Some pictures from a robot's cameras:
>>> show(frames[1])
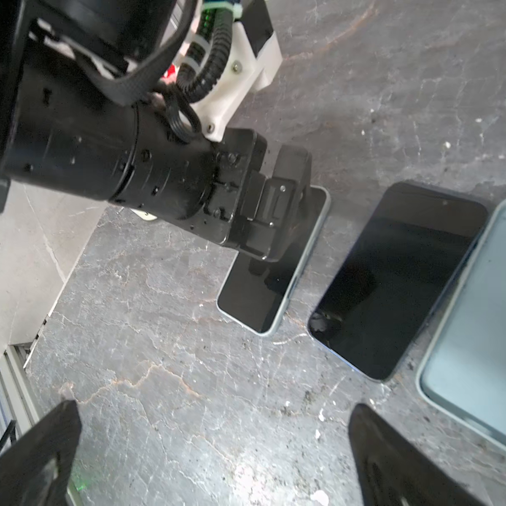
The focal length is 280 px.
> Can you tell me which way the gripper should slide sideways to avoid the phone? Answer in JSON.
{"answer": "left"}
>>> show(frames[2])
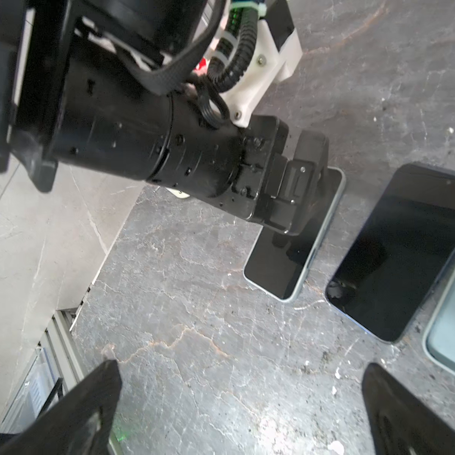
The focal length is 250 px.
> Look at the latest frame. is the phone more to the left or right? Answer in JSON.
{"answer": "right"}
